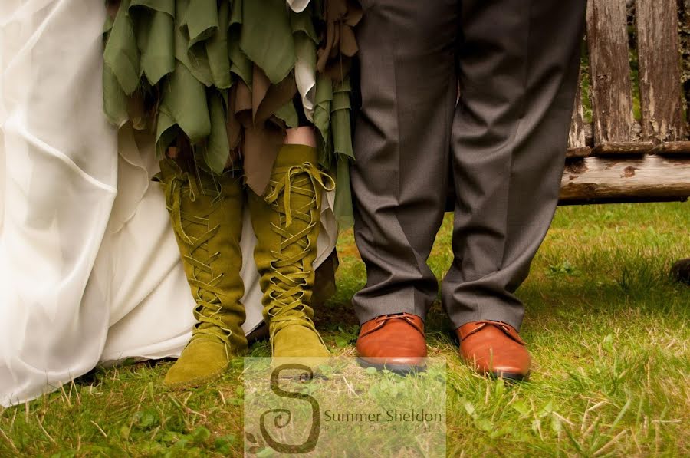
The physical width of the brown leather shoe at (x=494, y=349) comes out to 0.10 m.
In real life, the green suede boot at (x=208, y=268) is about 0.39 m long.
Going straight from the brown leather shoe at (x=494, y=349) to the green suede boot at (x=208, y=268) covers 0.55 m.
